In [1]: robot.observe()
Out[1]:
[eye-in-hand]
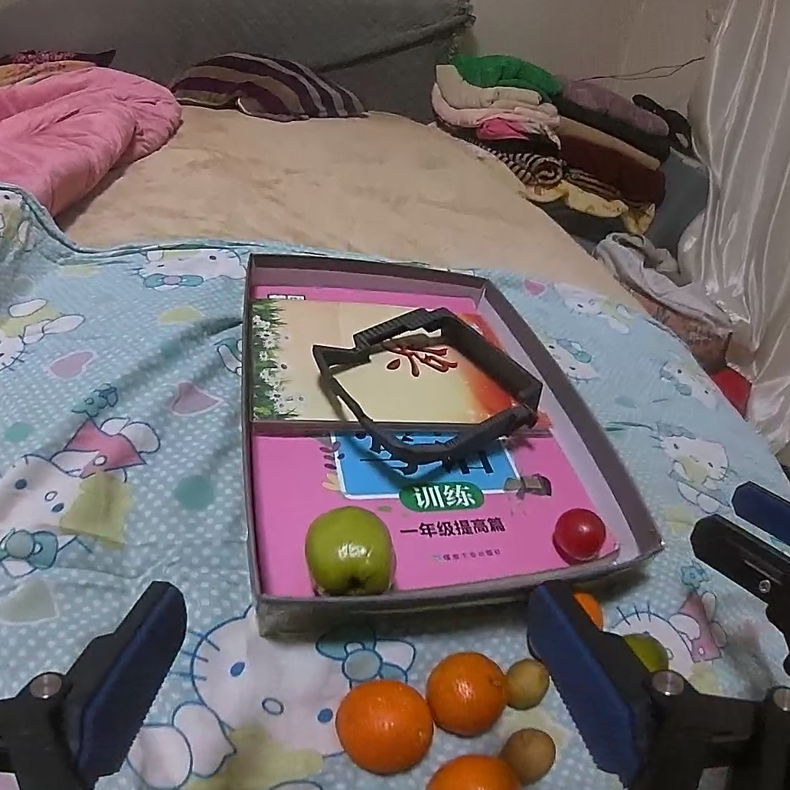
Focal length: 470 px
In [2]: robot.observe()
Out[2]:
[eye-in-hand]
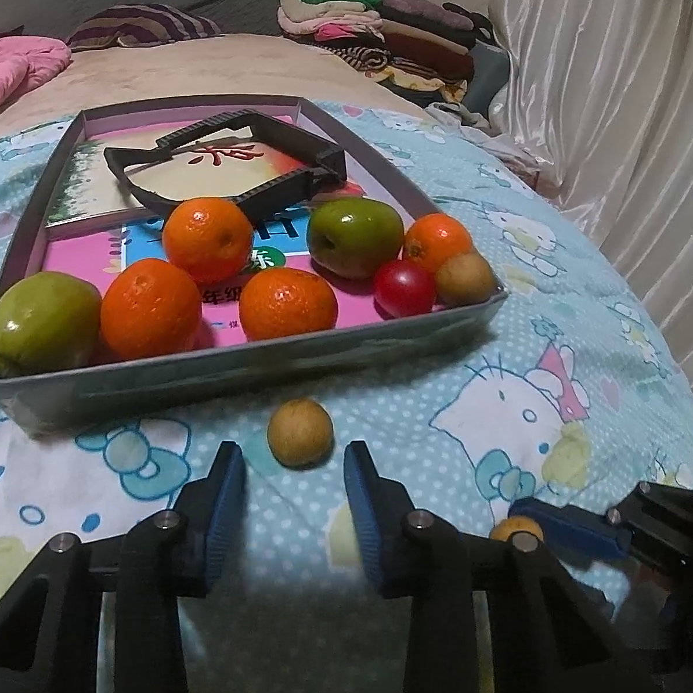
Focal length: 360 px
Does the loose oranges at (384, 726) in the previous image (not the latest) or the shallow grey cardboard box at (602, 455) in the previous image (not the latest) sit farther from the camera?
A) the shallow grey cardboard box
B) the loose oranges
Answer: A
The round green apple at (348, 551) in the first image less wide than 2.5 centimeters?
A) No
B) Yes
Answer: A
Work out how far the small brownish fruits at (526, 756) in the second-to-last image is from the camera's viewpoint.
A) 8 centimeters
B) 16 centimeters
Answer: B
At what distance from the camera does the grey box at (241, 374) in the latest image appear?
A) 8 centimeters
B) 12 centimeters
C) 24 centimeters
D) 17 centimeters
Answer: B
